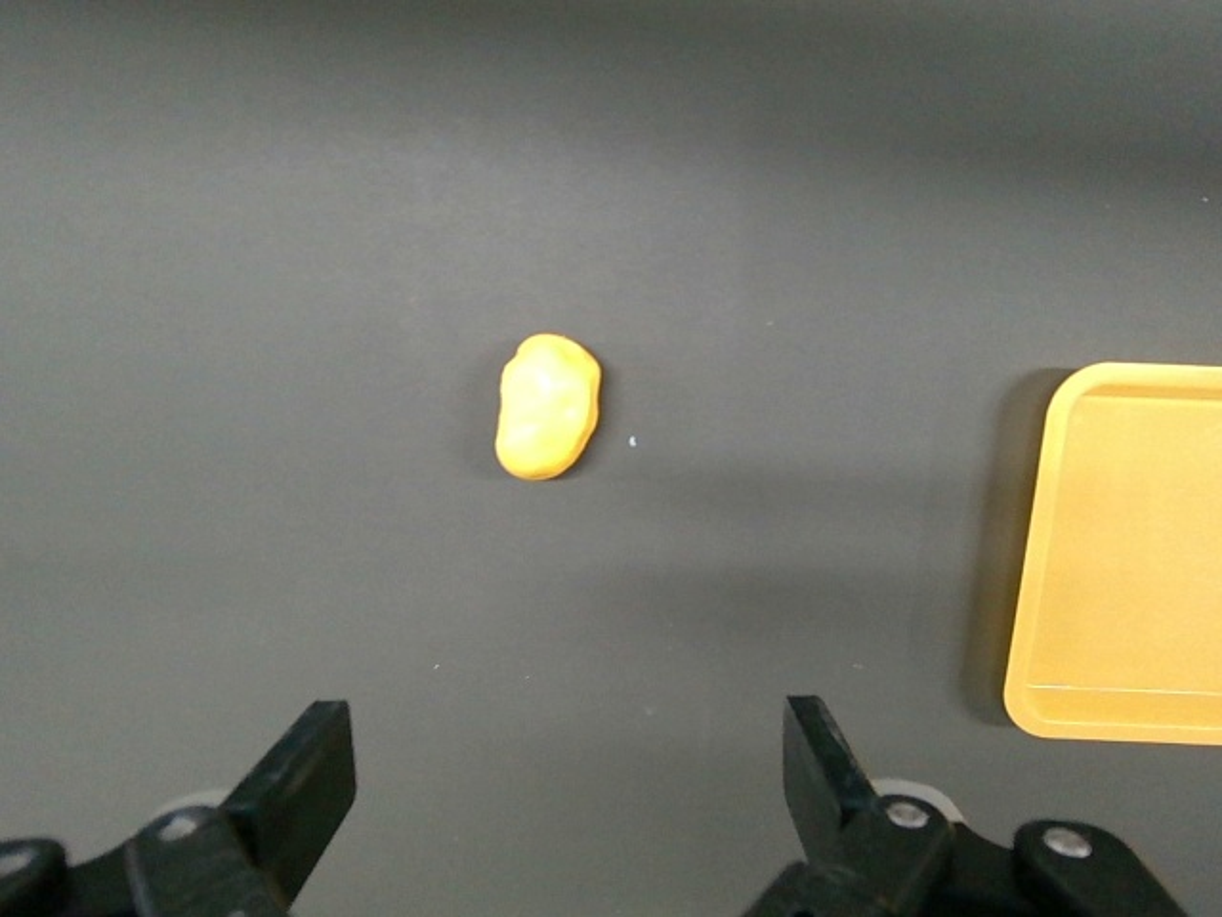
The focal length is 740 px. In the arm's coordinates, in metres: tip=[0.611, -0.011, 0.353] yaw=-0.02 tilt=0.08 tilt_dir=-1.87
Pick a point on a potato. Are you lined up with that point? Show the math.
Potato: pixel (547, 405)
Where the gripper would land: (613, 470)
Error right in the picture ≈ -0.039 m
Error up in the picture ≈ 0.050 m
Picture right, in the arm's axes = (cos(yaw), sin(yaw)) = (cos(-0.02), sin(-0.02)) = (1.000, -0.020)
Picture up, in the arm's axes = (-sin(yaw), cos(yaw)) = (0.020, 1.000)
Move = error right × picture right + error up × picture up = -0.039 × (1.000, -0.020) + 0.050 × (0.020, 1.000) = (-0.038, 0.051) m
Target = tip + move = (0.611, -0.011) + (-0.038, 0.051) = (0.573, 0.040) m
Length of the move = √((-0.038)² + 0.051²) = 0.064 m
Lined up (within 0.02 m)? 0.064 ≥ 0.02, so no
